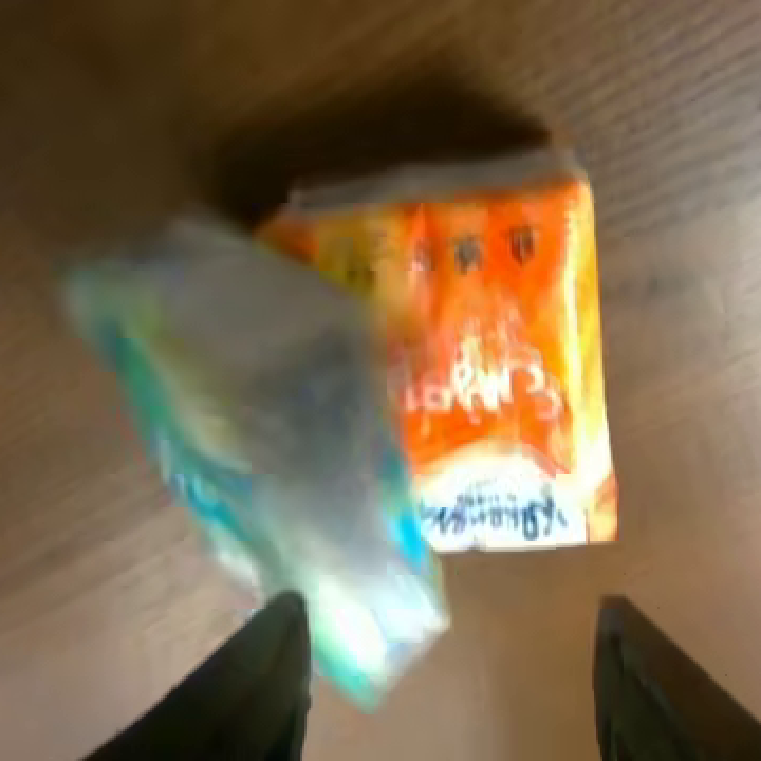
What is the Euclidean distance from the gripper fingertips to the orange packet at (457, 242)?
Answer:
The fingertips are 5.8 centimetres from the orange packet at (457, 242).
